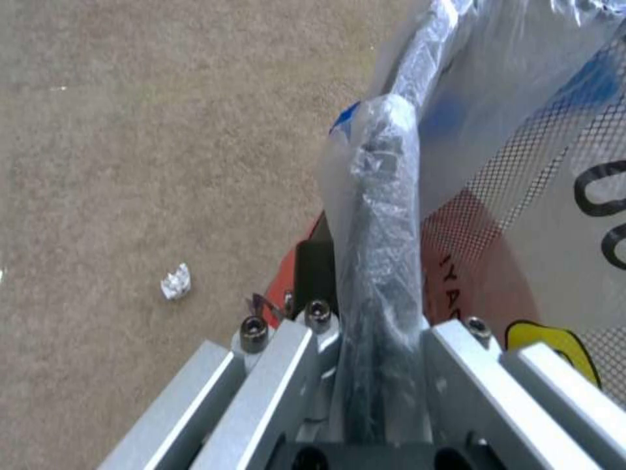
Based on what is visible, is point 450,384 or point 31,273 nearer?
point 450,384

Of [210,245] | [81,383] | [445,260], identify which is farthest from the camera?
[210,245]

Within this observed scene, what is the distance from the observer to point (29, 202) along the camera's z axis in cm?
36.4

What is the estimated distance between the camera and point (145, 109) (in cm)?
44.1

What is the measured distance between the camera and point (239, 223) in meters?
0.41

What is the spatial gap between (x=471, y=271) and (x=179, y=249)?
312 millimetres

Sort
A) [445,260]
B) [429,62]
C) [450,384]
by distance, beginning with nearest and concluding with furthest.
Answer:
1. [450,384]
2. [429,62]
3. [445,260]

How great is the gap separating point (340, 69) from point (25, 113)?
0.45m

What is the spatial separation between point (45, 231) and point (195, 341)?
0.20m

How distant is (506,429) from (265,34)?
22.59 inches

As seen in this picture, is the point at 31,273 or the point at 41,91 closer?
the point at 31,273

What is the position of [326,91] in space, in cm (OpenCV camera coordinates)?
(2.1, -17.7, 52.5)

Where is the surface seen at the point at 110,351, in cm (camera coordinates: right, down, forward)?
(-20.9, 9.0, 32.6)

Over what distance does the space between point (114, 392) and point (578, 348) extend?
0.38 meters

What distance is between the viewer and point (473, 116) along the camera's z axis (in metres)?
0.16

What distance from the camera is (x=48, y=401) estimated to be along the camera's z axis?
0.30 metres

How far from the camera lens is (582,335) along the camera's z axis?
186mm

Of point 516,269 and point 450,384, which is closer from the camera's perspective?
point 450,384

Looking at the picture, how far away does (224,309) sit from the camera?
36.5 centimetres

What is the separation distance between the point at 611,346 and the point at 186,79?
513mm

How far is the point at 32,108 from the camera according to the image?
0.41 m

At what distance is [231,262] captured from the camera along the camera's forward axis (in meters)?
0.39

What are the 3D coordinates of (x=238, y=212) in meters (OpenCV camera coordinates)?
(-0.096, -0.022, 0.413)
